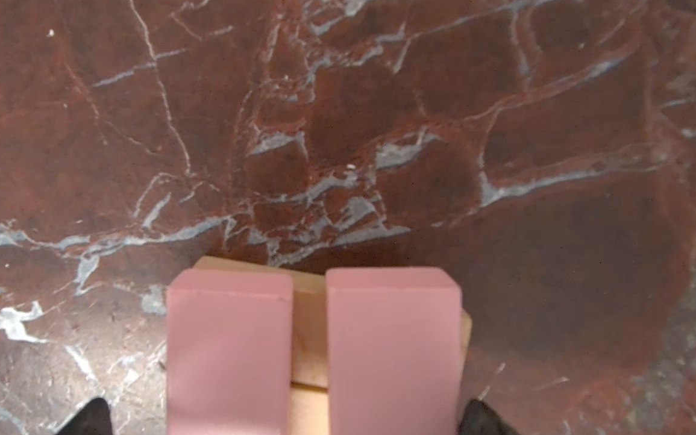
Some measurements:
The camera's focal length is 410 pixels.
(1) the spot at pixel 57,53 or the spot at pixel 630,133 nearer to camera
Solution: The spot at pixel 57,53.
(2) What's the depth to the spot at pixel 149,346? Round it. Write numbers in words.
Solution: Twelve centimetres.
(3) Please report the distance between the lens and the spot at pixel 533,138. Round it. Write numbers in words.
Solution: Twelve centimetres.
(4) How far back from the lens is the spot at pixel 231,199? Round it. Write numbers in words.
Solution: Twelve centimetres.
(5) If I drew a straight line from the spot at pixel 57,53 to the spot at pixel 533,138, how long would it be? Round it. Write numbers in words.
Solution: Fourteen centimetres.
